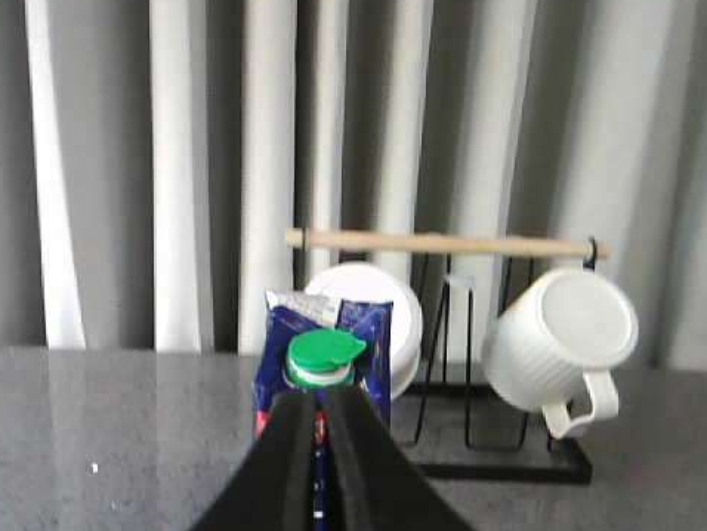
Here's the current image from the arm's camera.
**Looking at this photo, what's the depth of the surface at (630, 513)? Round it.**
21 in or so.

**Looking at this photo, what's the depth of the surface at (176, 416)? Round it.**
24 in or so.

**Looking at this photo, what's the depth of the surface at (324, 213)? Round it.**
26 in or so.

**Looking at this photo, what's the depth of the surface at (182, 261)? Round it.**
27 in or so.

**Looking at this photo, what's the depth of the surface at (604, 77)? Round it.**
25 in or so.

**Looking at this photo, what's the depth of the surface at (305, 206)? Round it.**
26 in or so.

